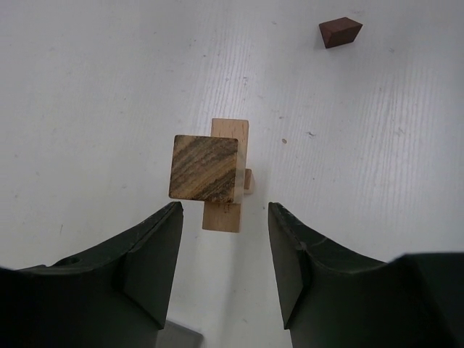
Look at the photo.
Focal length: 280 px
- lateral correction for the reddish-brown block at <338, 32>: right 107 millimeters
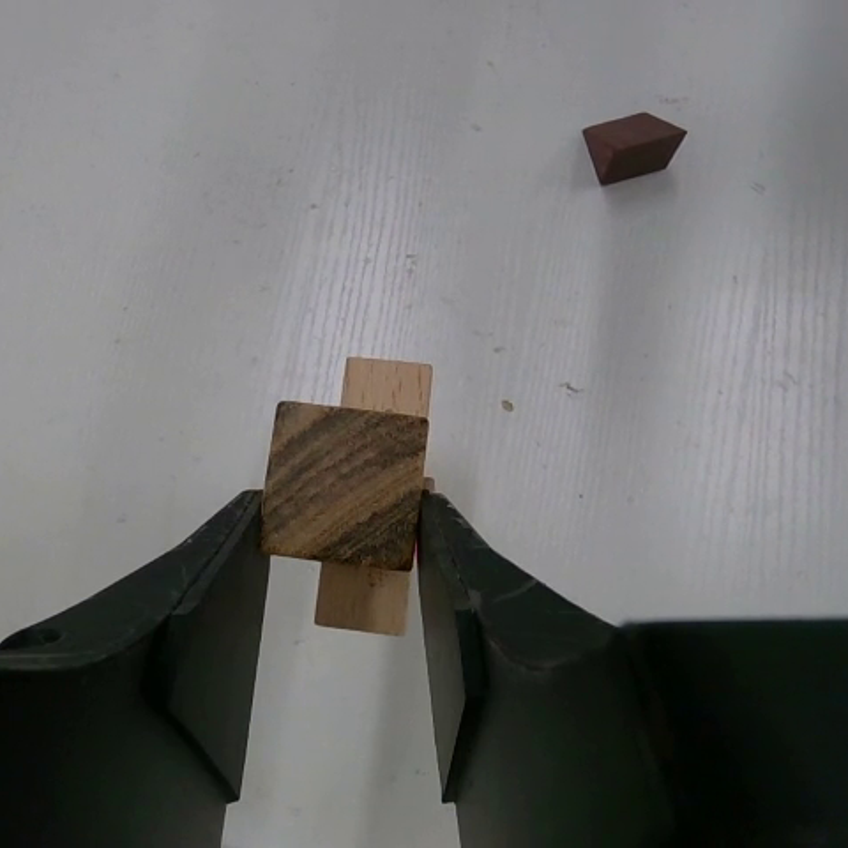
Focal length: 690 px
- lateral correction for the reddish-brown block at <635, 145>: right 115 millimeters
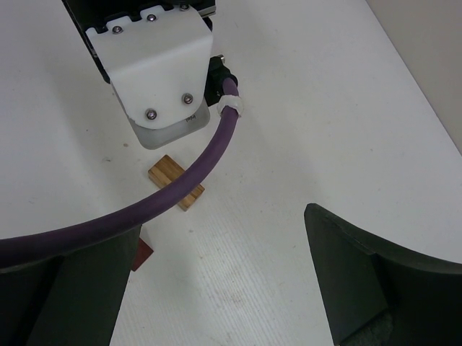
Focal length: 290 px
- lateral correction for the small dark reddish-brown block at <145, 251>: left 89 millimeters
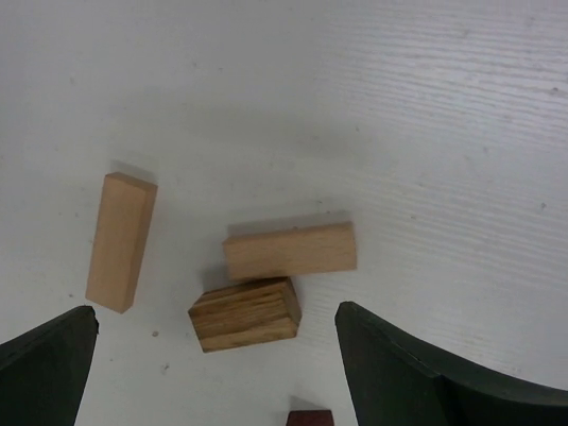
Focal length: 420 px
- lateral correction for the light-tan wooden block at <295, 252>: right 42 millimeters
